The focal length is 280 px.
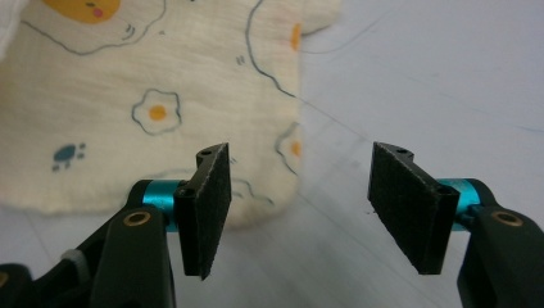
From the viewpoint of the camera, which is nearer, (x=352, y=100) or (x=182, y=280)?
(x=182, y=280)

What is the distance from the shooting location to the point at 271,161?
0.14 metres

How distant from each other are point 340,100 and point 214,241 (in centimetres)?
11.7

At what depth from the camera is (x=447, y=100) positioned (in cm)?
16.1

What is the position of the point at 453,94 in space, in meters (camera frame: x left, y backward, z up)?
(-0.107, -0.163, 0.035)

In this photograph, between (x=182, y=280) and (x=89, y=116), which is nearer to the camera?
(x=182, y=280)

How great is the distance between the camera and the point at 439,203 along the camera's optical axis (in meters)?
0.06

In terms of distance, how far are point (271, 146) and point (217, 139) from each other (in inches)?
1.16

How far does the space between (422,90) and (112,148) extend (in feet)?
0.59

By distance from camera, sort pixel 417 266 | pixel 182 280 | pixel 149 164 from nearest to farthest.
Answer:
pixel 417 266 < pixel 182 280 < pixel 149 164

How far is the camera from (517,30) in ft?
0.64

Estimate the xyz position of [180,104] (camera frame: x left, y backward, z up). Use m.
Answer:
(0.054, -0.165, 0.029)

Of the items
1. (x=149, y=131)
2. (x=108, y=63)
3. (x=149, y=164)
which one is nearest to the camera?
(x=149, y=164)

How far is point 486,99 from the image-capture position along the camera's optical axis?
0.16 meters

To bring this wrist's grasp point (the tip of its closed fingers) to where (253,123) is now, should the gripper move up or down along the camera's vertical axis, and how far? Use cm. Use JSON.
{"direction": "up", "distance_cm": 2.3}

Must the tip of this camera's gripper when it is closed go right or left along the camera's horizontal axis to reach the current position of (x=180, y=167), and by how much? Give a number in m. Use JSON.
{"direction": "left", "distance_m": 0.051}

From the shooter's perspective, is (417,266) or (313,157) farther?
(313,157)

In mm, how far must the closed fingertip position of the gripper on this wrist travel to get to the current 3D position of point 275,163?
29

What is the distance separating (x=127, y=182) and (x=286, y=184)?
0.07m

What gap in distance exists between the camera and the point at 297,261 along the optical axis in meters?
0.11

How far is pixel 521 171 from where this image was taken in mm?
133

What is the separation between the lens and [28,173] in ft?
0.46

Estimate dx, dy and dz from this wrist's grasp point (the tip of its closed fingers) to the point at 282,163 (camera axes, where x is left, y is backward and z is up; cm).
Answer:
(0.3, -2.8, 0.2)

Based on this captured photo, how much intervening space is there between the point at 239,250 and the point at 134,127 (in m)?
0.09

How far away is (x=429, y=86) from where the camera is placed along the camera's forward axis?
0.550 feet

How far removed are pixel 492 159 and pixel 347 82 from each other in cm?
8.6

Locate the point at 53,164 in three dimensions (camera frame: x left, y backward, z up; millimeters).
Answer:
(114, -144, -6)
